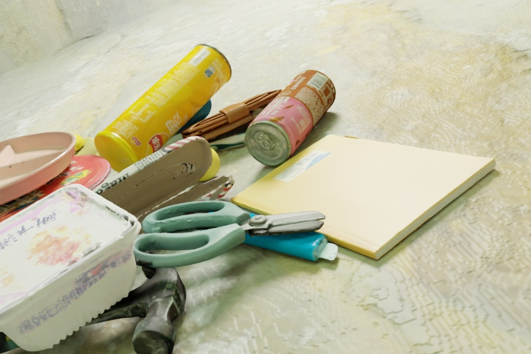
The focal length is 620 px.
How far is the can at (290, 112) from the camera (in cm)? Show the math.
Opposite edges: (325, 74), (254, 158)
True size across the line of sight: about 12.8 cm
Size in pixels = sqrt((325 - 254)^2 + (158 - 74)^2) = 110 px
Depth = focal length * true size / size in pixels = 620 * 12.8 / 110 = 72.1 cm
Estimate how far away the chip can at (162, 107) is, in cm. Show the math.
Opposite edges: (107, 160), (224, 55)
True size across the line of sight: about 21.1 cm
Size in pixels = sqrt((224 - 107)^2 + (160 - 55)^2) = 157 px
Depth = focal length * true size / size in pixels = 620 * 21.1 / 157 = 83.3 cm
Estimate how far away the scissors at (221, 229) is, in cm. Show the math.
Opposite edges: (135, 256), (335, 245)
True size across the line of sight: about 17.7 cm
Size in pixels = sqrt((335 - 135)^2 + (256 - 245)^2) = 200 px
Depth = focal length * true size / size in pixels = 620 * 17.7 / 200 = 54.9 cm
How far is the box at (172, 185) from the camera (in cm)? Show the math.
Opposite edges: (99, 194), (206, 141)
True size across the line of sight: about 12.2 cm
Size in pixels = sqrt((206 - 99)^2 + (194 - 141)^2) = 119 px
Depth = focal length * true size / size in pixels = 620 * 12.2 / 119 = 63.6 cm
